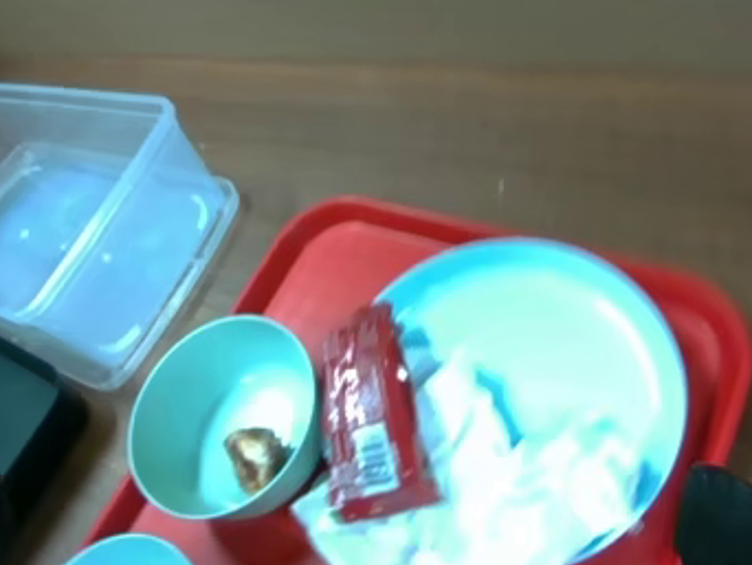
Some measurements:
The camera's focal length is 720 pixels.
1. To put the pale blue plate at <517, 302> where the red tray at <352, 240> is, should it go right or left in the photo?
left
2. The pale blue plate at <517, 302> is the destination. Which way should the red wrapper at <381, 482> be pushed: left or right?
right
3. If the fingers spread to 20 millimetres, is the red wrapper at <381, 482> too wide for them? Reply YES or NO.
YES
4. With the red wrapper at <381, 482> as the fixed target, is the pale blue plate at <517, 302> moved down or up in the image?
down
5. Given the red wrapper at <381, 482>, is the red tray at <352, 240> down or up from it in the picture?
up
